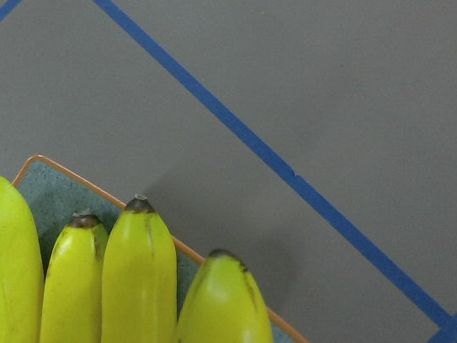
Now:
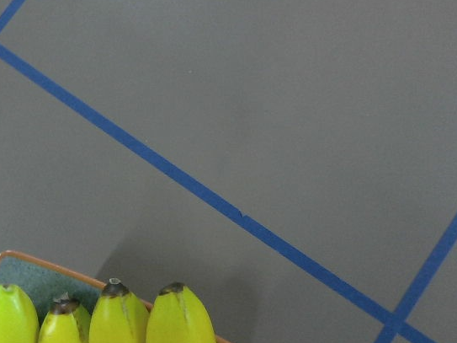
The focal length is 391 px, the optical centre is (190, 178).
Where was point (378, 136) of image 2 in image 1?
out of view
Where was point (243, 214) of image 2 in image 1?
[297, 171]
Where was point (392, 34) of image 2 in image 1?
out of view
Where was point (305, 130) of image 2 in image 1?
[402, 95]
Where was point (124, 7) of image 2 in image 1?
out of view
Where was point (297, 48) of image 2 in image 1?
[422, 0]
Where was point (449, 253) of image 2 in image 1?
out of view
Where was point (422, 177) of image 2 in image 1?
out of view
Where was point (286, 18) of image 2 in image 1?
out of view
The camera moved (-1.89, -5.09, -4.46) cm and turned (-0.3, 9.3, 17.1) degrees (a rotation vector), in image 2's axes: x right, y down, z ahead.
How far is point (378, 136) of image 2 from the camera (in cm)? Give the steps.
Match in image 1: out of view, so can't triangulate
Depth by eye ≈ 32.5 cm
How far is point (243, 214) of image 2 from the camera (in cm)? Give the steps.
Match in image 1: (297, 171)
Lens distortion: small
With the camera's turn undone = (297, 171) rotated by (0.3, -9.3, -17.1) degrees = (225, 148)
Disparity in y = 148 − 214 = -66 px
Pixels from centre = 148 − 178 = -30 px
Depth = (focal length × move down − pixels from centre × move ahead) / disparity = (391 × (-5.09) − (-30) × (-4.46)) / (-66) = (-1990.19 − 133.8) / (-66) = -2123.99 / (-66) = 32.2 cm
